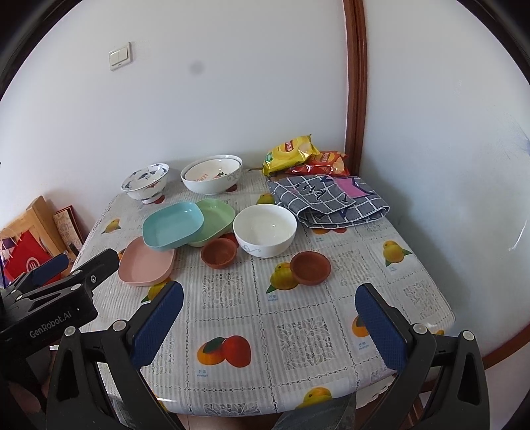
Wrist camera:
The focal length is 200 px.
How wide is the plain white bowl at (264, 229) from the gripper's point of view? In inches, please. 4.7
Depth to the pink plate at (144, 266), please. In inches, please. 15.1
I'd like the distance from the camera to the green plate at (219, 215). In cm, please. 50.8
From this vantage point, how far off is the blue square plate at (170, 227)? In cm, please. 42.9
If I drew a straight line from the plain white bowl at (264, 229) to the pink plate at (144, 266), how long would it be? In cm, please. 28.1
